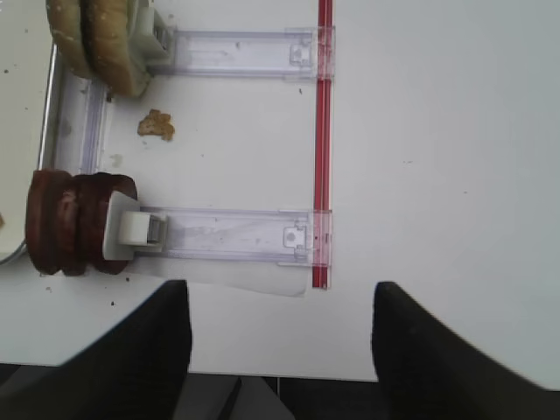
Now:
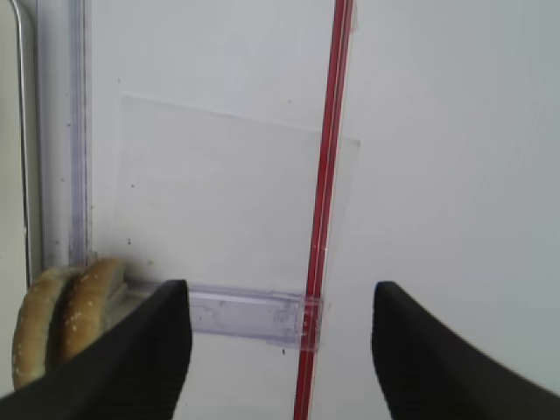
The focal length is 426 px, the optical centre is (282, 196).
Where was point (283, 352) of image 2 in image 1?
[300, 91]
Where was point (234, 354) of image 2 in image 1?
[249, 96]
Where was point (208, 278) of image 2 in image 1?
[224, 21]
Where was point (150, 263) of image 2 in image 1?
[169, 11]
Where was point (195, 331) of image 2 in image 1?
[211, 75]
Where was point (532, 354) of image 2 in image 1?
[545, 68]
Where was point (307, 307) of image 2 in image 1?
[320, 41]
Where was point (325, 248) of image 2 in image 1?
out of view
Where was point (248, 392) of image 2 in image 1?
[265, 136]
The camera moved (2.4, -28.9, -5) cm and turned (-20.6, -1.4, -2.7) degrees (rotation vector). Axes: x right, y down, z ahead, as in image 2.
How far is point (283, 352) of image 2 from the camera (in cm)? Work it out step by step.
Same point in image 1: (300, 91)
Lens distortion: small
Without the rotation = (300, 91) rotated by (20.6, 1.4, 2.7) degrees = (325, -95)
Shift in y = -95 - 352 = -447 px
Pixels from centre = -95 - 196 = -291 px
Depth = (focal length · move down - pixels from centre · move ahead) / shift = (426 · (-28.9) - (-291) · (-5)) / (-447) = (-12311.4 - 1455) / (-447) = -13766.4 / (-447) = 30.8 cm
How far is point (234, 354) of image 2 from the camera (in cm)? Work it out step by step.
Same point in image 1: (249, 96)
Lens distortion: small
Without the rotation = (249, 96) rotated by (20.6, 1.4, 2.7) degrees = (264, -90)
Shift in y = -90 - 354 = -444 px
Pixels from centre = -90 - 196 = -286 px
Depth = (focal length · move down - pixels from centre · move ahead) / shift = (426 · (-28.9) - (-286) · (-5)) / (-444) = (-12311.4 - 1430) / (-444) = -13741.4 / (-444) = 30.9 cm
